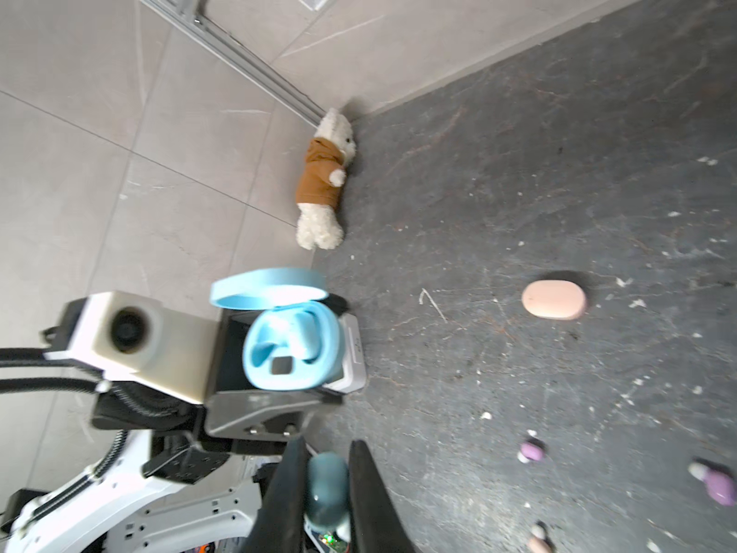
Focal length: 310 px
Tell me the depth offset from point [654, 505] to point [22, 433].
16.6 cm
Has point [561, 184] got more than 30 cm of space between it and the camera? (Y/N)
Y
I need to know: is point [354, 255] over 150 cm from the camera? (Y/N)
N
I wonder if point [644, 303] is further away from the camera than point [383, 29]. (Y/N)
N
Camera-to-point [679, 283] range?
34.0 cm
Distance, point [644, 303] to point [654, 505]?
17.1 cm
